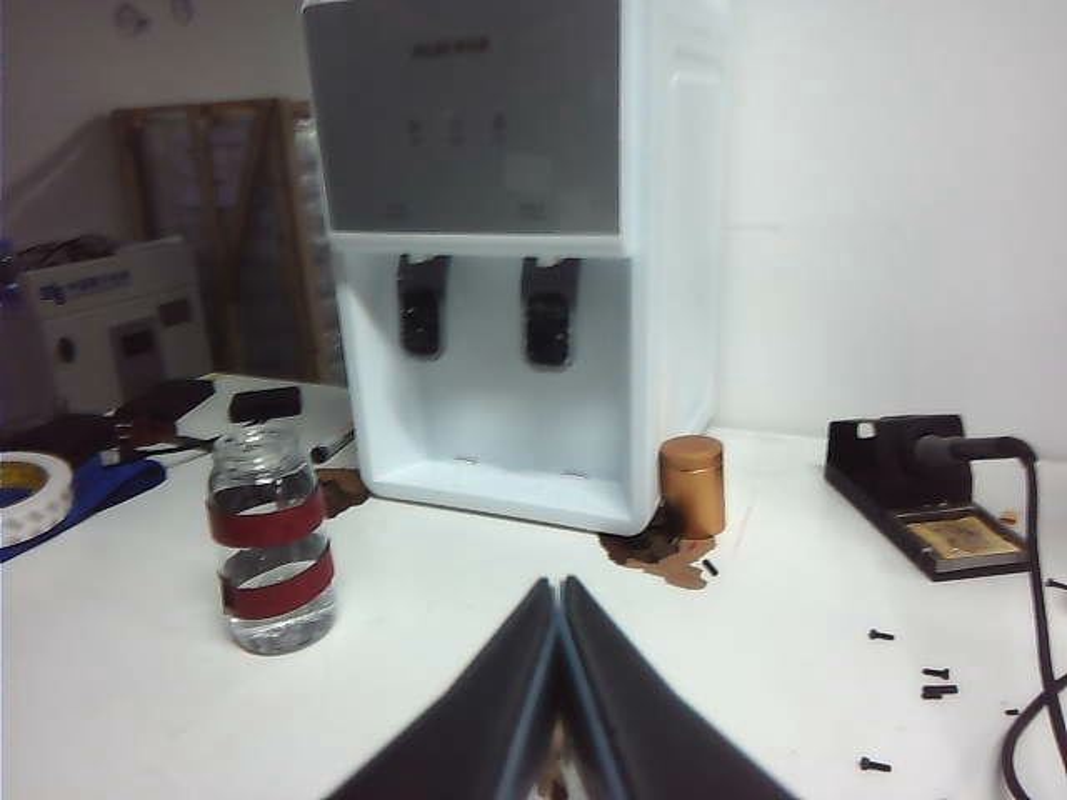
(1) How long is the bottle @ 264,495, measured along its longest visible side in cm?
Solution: 13.8 cm
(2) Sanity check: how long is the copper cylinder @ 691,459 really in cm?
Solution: 7.7 cm
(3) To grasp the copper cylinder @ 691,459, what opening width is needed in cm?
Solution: 4.5 cm
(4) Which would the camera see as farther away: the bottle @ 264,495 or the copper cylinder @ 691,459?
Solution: the copper cylinder
